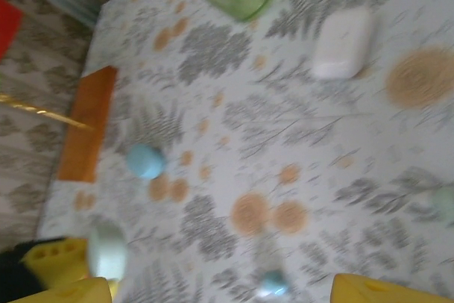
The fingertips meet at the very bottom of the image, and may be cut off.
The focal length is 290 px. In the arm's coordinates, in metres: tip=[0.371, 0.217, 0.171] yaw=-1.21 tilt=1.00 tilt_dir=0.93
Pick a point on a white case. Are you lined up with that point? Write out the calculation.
White case: at (341, 43)
Where the gripper would land if it went straight down: (361, 283)
Error right in the image ≈ 0.024 m (as if seen from straight overhead; perspective puts the point's pixel left of the landing spot)
Error up in the image ≈ 0.183 m
Image right, in the arm's axes = (cos(yaw), sin(yaw)) = (cos(-1.21), sin(-1.21)) = (0.353, -0.936)
Image up, in the arm's axes = (-sin(yaw), cos(yaw)) = (0.936, 0.353)
Move = error right * image right + error up * image up = 0.024 * (0.353, -0.936) + 0.183 * (0.936, 0.353) = (0.180, 0.042) m
Goal = tip + move = (0.371, 0.217) + (0.180, 0.042) = (0.551, 0.259) m
Length of the move = sqrt(0.180^2 + 0.042^2) = 0.185 m
Lined up (within 0.02 m)? 0.185 >= 0.02, so no
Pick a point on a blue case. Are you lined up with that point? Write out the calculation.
Blue case: at (145, 160)
Where the gripper would land if it went straight down: (361, 283)
Error right in the image ≈ -0.219 m
Error up in the image ≈ 0.149 m
Image right, in the arm's axes = (cos(yaw), sin(yaw)) = (cos(-1.21), sin(-1.21)) = (0.353, -0.936)
Image up, in the arm's axes = (-sin(yaw), cos(yaw)) = (0.936, 0.353)
Move = error right * image right + error up * image up = -0.219 * (0.353, -0.936) + 0.149 * (0.936, 0.353) = (0.062, 0.258) m
Goal = tip + move = (0.371, 0.217) + (0.062, 0.258) = (0.433, 0.475) m
Length of the move = sqrt(0.062^2 + 0.258^2) = 0.265 m
Lined up (within 0.02 m)? 0.265 >= 0.02, so no
